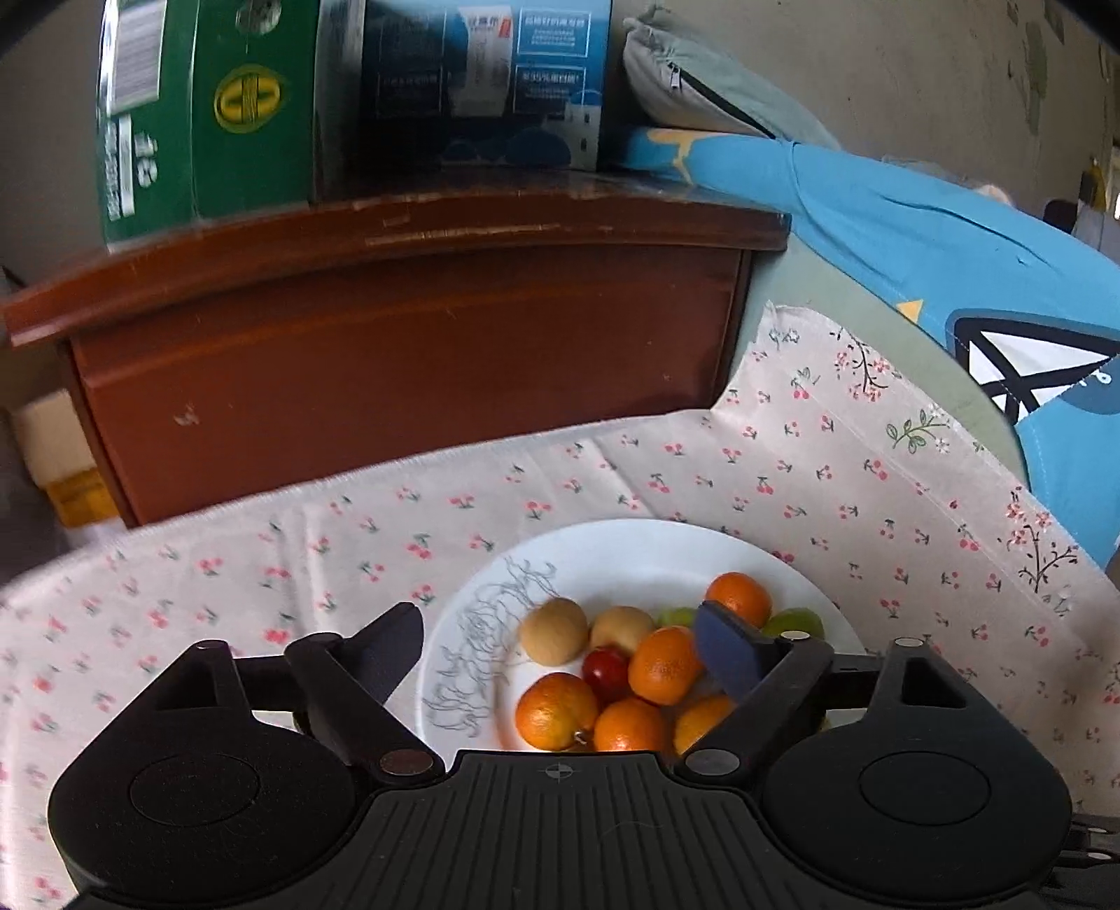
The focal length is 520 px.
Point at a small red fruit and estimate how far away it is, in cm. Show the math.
Position in the image: (605, 668)
Opposite edges: (581, 674), (628, 674)
Size in pixels = 628 − 581 = 47 px
Physical size ≈ 1.8 cm
Depth = focal length × physical size / size in pixels = 520 × 1.8 / 47 = 19.9 cm
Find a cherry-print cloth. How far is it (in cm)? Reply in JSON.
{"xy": [209, 560], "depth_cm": 24.6}
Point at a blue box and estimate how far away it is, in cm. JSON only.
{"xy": [484, 76], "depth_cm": 37.2}
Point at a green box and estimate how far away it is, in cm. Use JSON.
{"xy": [209, 113], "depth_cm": 14.6}
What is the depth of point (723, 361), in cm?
39.5
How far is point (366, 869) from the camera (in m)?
0.041
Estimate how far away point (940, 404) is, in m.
0.251
